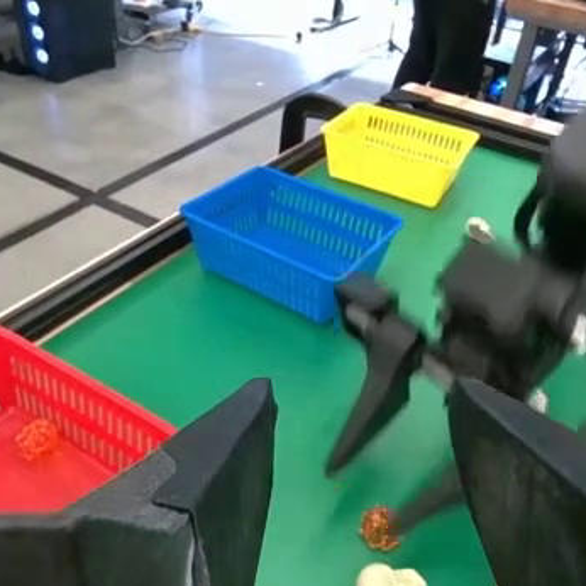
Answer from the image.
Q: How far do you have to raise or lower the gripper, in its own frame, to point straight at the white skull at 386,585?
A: Down 16.0cm
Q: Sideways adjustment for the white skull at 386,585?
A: Right 2.6cm
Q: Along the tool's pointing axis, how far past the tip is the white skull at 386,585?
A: 10.6cm
